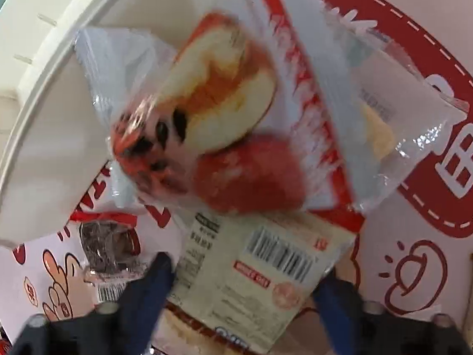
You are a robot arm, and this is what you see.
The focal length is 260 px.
To grasp the barcode seen at <265, 245>, the gripper must open about 0.4 inches.
